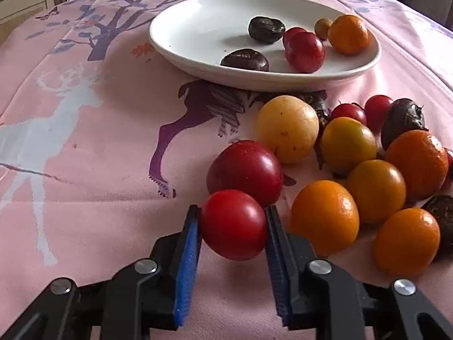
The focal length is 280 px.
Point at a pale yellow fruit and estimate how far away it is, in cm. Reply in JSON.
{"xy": [287, 125], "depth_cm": 16.5}
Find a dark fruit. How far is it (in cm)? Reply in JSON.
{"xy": [404, 115], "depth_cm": 17.2}
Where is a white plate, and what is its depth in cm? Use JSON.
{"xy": [193, 33], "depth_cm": 31.9}
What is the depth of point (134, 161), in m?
0.188
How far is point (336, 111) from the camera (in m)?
0.197
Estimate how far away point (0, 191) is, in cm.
15.6
